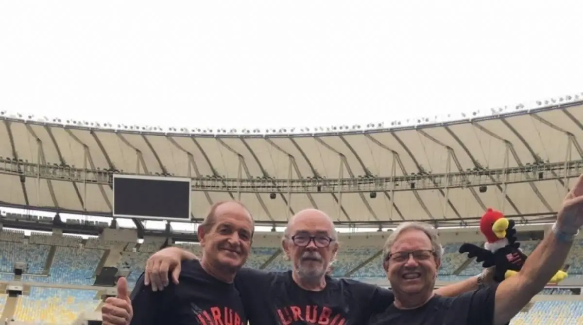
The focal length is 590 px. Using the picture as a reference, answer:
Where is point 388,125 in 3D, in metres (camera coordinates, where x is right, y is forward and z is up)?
(4.21, 25.42, 1.58)

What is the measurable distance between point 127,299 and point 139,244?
96.4 feet

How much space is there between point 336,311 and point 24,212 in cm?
3044

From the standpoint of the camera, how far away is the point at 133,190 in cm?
2612

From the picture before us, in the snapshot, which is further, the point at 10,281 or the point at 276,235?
the point at 276,235

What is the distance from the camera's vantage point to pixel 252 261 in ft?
99.1

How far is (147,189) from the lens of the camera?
26.3m

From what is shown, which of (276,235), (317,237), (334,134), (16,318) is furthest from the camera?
(276,235)

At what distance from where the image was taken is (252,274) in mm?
3902

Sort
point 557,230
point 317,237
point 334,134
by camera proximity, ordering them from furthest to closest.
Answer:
point 334,134, point 317,237, point 557,230

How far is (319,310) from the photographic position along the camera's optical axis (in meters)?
3.60

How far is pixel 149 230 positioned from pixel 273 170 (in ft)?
25.8

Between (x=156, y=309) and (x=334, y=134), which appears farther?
(x=334, y=134)

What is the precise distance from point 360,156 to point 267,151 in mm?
4447

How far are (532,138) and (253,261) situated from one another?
14.6 meters

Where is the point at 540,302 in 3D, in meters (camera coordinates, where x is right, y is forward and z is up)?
(9.39, 22.14, -5.27)

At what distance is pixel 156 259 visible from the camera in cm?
349

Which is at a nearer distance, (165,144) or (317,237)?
(317,237)

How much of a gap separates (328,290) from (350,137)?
22.6 metres

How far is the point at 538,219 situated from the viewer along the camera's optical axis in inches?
1114

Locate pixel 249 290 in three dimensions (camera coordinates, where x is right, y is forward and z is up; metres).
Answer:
(-0.27, 3.78, -0.82)

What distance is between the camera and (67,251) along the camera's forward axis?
97.3 ft

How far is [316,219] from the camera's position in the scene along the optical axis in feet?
12.1
